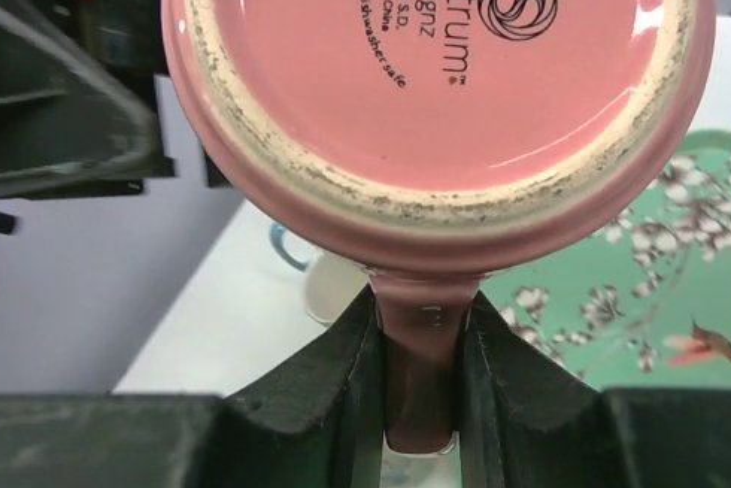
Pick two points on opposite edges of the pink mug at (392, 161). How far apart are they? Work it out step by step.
Real span ≈ 6.8 cm
Edge pixels: (217, 161), (664, 161)
Span in pixels = 664 − 217 = 447 px
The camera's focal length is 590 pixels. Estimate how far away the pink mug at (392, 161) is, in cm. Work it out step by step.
Distance from the camera = focal length × real span ÷ span in pixels = 590 × 6.8 ÷ 447 = 9.0 cm
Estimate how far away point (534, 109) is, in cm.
8.7
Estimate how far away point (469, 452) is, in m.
0.10
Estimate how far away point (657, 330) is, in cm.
49.0
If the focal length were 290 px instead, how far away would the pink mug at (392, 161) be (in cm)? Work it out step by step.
Distance from the camera = focal length × real span ÷ span in pixels = 290 × 6.8 ÷ 447 = 4.4 cm
